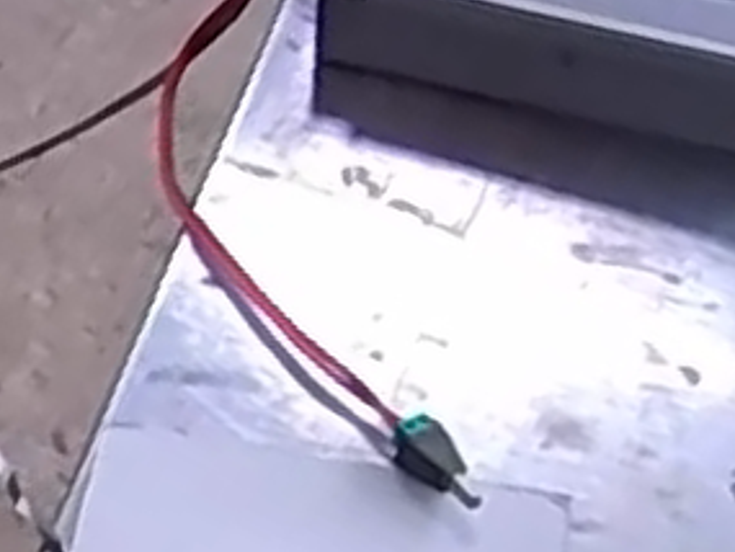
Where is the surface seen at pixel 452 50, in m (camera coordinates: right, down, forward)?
(0.028, -0.073, 0.556)

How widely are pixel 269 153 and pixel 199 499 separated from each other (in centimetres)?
12.7

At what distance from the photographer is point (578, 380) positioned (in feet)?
1.71

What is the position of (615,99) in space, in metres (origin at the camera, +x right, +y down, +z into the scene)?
(0.081, -0.058, 0.561)

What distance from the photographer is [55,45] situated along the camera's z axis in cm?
156.4

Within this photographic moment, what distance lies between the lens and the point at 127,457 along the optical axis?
19.77 inches

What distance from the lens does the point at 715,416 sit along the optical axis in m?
0.52

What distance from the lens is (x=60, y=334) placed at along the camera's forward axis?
142.1 centimetres

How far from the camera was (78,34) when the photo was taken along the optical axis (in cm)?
157.2

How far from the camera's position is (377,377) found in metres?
0.52

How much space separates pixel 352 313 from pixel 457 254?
0.04 meters

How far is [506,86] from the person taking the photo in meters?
0.57

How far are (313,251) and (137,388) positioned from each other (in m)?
0.07

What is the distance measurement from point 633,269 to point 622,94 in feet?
0.19

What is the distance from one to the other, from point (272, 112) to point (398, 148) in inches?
1.78

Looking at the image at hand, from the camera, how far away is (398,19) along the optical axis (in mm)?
554

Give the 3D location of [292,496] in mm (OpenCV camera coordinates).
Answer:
(-22, 65, 499)

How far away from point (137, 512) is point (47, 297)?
0.95 metres
